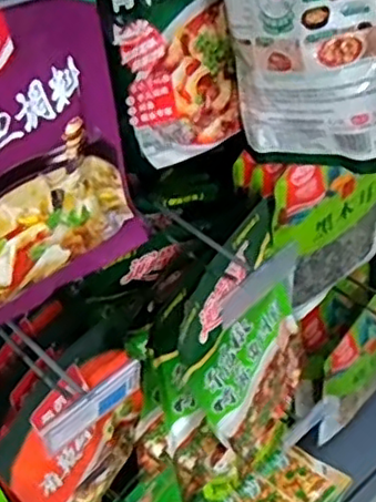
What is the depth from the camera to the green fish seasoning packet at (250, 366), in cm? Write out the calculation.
Opposite edges: (198, 406), (296, 324)
Actual span across the view ≈ 15.3 cm
Span in the image = sqrt((296 - 198)^2 + (406 - 324)^2) = 128 px
Focal length ≈ 690 px
Distance = focal length * actual span / span in the image = 690 * 15.3 / 128 = 82.5 cm
